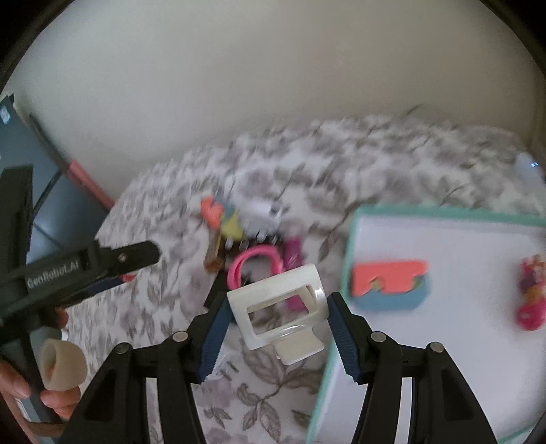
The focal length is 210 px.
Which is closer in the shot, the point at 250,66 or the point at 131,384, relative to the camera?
the point at 131,384

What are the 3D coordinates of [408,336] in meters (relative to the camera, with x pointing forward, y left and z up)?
(0.141, -0.113, -0.081)

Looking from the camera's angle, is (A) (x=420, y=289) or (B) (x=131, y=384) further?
(A) (x=420, y=289)

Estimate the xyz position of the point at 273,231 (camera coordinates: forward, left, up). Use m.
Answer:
(0.251, 0.004, 0.012)

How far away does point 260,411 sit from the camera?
0.15m

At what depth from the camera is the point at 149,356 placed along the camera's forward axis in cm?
6.3

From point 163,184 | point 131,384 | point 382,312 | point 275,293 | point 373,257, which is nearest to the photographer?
point 131,384

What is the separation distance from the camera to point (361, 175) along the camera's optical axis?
0.25 meters

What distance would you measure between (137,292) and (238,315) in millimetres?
313

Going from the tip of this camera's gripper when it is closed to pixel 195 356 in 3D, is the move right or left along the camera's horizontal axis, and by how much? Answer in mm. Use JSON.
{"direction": "left", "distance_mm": 32}

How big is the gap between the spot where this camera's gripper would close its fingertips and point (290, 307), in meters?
0.07

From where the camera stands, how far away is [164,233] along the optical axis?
36.0cm

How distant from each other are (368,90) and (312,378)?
472 millimetres

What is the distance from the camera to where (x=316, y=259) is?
0.22 meters

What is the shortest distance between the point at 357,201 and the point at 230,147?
344 millimetres

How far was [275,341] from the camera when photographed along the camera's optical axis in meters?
0.10

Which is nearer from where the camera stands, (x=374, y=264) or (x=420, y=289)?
(x=420, y=289)

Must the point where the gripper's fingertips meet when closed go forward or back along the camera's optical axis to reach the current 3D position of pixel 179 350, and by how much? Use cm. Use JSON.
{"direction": "back", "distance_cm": 6.4}

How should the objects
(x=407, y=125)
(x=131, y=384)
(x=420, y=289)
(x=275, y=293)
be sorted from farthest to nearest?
(x=407, y=125) > (x=420, y=289) > (x=275, y=293) > (x=131, y=384)

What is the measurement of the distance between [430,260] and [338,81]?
370mm

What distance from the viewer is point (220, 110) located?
0.45 metres

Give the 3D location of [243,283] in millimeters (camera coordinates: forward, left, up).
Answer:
(204, 33, -42)

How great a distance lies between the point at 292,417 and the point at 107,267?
0.610 feet

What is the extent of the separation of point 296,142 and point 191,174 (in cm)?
26.5

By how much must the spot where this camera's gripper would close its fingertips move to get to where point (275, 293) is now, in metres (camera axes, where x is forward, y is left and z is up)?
(-0.025, 0.002, 0.010)

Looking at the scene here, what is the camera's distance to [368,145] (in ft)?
0.93

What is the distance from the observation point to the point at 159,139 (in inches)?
23.31
